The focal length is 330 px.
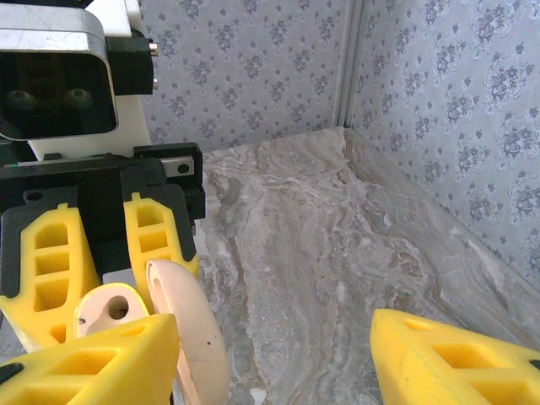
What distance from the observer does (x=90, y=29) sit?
0.365 ft

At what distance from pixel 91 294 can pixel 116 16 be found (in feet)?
0.353

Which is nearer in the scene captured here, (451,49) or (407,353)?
(407,353)

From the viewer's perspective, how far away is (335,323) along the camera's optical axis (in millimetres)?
434

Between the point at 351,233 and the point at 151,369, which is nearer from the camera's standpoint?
the point at 151,369

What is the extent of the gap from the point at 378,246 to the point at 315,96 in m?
0.437

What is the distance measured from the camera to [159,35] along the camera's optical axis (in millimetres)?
615

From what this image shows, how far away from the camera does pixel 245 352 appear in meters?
0.407

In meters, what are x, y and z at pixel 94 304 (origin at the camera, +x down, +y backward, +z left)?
(0.032, -0.101, 0.055)

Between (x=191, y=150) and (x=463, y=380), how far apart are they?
15.0 cm

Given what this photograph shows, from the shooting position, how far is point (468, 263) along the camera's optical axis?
0.507 metres

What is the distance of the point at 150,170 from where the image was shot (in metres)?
0.151

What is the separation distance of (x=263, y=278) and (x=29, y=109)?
0.408 metres

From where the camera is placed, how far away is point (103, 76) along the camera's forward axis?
0.114m

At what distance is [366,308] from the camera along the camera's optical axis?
451 mm

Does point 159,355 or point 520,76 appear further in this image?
point 520,76

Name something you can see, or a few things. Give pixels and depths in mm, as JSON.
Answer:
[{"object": "cream charging case", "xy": [110, 308], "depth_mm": 103}, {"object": "domed lid", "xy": [190, 329], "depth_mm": 95}]

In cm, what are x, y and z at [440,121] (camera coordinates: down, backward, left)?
(-14.4, -58.3, -30.0)
